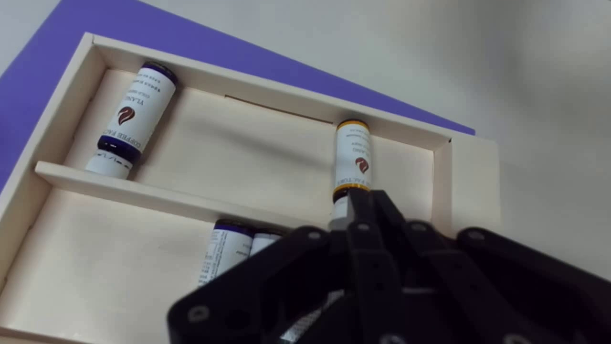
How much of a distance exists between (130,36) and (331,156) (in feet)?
0.553

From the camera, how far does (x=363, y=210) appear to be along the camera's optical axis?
143mm

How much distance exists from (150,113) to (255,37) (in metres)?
0.109

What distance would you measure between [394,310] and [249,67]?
225mm

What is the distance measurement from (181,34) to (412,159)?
0.196 m

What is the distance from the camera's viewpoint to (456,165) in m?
0.241

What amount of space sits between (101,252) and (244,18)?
0.198 meters

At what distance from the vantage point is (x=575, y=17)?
364mm

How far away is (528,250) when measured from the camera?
114 mm

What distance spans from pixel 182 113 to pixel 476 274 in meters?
0.206

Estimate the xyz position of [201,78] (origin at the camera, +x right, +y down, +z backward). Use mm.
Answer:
(-71, -63, -234)

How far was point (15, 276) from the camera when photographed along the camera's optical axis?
0.188 meters

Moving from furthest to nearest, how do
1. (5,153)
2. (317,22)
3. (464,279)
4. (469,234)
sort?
(317,22) → (5,153) → (469,234) → (464,279)

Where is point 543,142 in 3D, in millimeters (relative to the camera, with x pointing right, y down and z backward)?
(202, -27, -300)

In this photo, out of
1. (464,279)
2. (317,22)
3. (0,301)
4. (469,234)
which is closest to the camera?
(464,279)

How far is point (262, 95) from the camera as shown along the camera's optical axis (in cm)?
24.0

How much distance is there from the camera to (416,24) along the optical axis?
315 mm

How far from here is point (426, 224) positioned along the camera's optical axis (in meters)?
0.131

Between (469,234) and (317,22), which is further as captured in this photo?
(317,22)

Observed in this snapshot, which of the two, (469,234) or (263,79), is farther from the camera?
(263,79)

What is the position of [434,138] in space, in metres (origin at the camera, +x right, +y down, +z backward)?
(0.092, -0.025, -0.253)

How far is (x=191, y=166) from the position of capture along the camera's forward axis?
22.8 centimetres

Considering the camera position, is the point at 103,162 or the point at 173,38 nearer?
the point at 103,162
